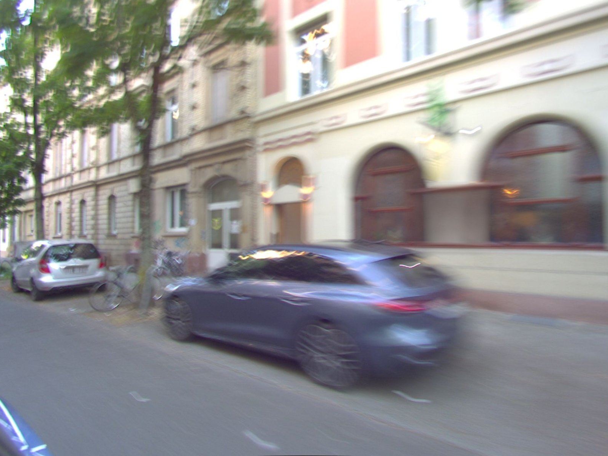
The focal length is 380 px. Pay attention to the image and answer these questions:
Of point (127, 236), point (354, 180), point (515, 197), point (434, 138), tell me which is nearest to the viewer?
point (515, 197)

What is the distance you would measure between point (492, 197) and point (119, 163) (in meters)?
16.4

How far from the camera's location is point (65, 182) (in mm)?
22328

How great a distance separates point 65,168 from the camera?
2236 cm

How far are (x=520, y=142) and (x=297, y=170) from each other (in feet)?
18.4

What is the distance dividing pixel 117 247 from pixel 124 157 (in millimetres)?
4080

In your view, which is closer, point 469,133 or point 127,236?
point 469,133

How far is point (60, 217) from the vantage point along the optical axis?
23692 millimetres

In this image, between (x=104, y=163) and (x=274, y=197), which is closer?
(x=274, y=197)

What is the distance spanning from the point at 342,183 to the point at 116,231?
1409 centimetres

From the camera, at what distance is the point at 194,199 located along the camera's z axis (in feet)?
43.7

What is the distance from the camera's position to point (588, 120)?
613cm

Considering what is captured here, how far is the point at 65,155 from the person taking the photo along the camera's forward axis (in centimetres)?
2237

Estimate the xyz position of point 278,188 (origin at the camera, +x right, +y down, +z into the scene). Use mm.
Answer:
(-761, -1156, 11491)

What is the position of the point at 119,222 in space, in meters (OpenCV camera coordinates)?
(-8.55, -0.24, 17.69)

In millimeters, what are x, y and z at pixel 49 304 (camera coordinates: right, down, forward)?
(-6608, 1923, 9914)

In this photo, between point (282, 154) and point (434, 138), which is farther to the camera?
point (282, 154)

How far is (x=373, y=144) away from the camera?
8801mm

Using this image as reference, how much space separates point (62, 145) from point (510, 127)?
81.8 ft

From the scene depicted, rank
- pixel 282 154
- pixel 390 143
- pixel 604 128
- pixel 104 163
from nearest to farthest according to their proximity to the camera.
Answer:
pixel 604 128 < pixel 390 143 < pixel 282 154 < pixel 104 163

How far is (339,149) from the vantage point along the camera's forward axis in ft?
30.8

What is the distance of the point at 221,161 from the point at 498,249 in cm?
860

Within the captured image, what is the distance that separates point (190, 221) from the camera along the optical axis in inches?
534
